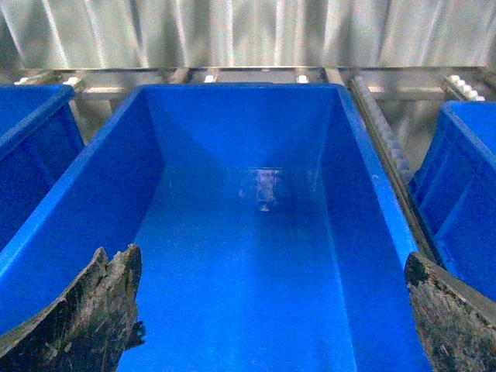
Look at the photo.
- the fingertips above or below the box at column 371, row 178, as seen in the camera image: Below.
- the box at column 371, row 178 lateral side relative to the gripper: Right.
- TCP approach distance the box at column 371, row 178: 22.6 centimeters.
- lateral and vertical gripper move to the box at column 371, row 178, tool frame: Right 12.8 centimeters / down 9.0 centimeters.
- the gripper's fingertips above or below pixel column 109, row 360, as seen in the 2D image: Above.
